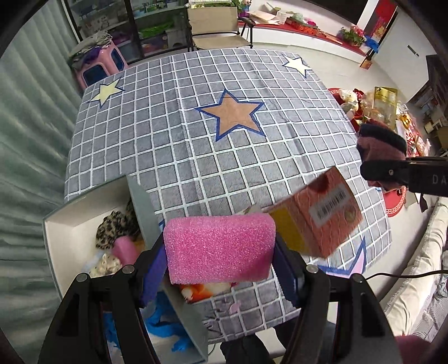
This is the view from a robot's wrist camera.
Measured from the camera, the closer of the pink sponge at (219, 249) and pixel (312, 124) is the pink sponge at (219, 249).
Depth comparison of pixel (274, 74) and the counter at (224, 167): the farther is pixel (274, 74).
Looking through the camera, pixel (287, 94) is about 38.3 centimeters away.
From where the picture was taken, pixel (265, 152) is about 33.0 centimeters away.
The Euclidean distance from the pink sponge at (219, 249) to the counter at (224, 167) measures 23.3 centimeters.
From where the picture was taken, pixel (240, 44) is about 90.8 centimeters away.
